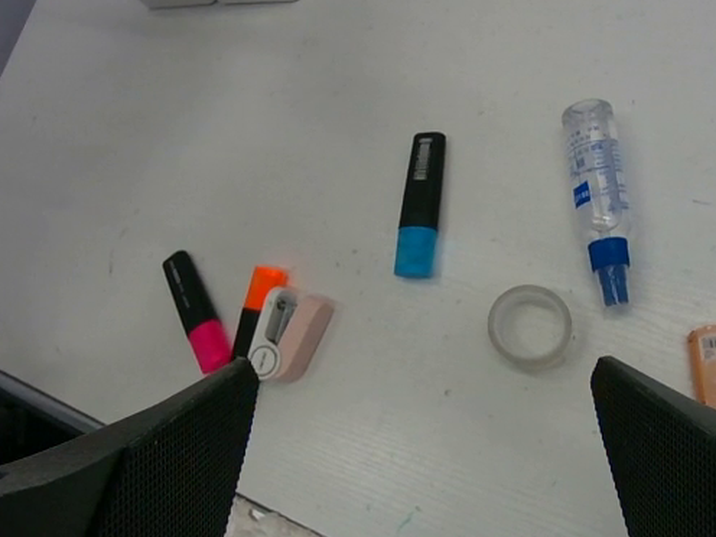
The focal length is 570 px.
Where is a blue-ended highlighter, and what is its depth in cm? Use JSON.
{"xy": [419, 205], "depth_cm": 38.6}
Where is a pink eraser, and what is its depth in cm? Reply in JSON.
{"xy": [292, 338], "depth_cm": 38.3}
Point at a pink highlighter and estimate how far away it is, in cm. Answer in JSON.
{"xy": [195, 311], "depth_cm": 42.5}
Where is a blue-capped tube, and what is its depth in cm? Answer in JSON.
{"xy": [596, 191], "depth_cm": 33.3}
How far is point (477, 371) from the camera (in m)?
0.36
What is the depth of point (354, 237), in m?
0.41
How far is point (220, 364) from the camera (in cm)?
41.3
